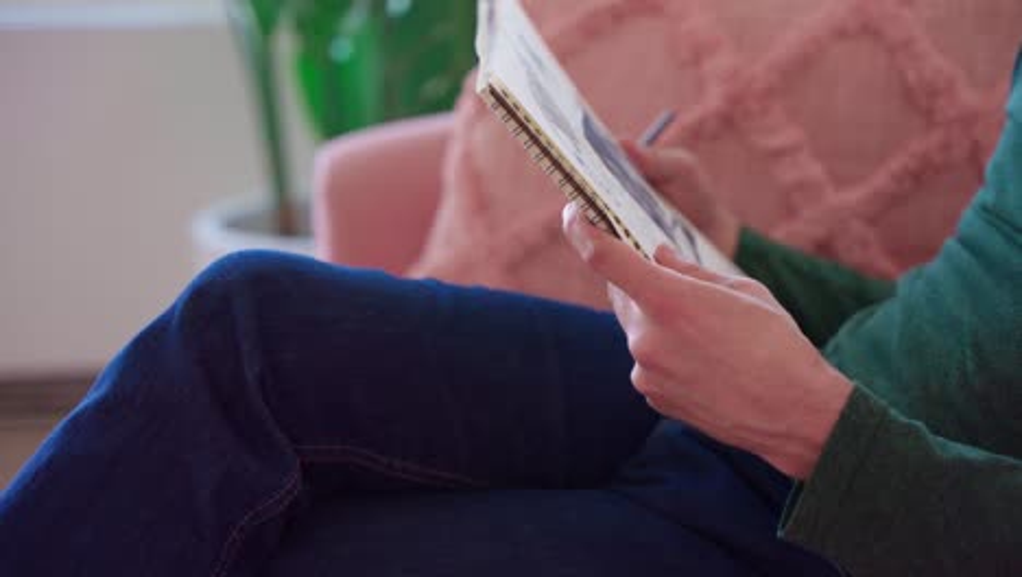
Query: Please report the distance between the lens and the white plant pot at (243, 230). Round it.
Result: I'd say 2.5 m.
